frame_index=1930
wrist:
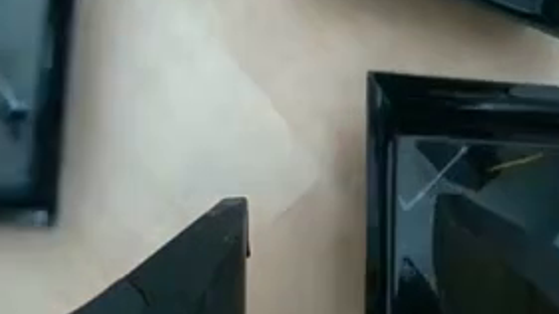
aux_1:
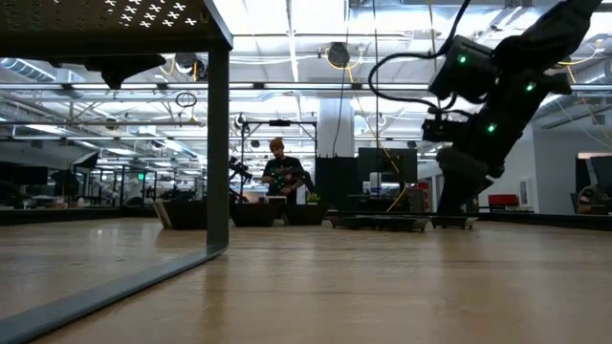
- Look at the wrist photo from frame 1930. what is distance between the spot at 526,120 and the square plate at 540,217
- It comes to 1.9cm.
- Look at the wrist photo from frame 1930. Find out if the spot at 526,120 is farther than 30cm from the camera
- no
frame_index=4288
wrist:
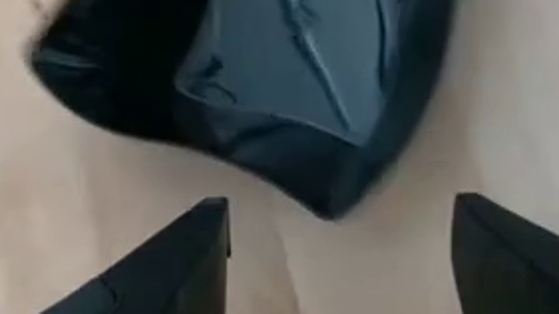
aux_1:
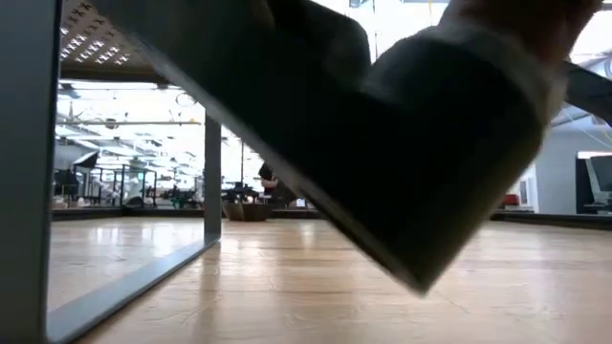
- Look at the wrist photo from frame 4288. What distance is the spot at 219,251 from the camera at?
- Around 9.2cm.
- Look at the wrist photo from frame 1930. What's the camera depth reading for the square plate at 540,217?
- About 12.4cm from the camera.
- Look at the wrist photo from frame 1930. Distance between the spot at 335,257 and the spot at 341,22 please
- Around 4.9cm.
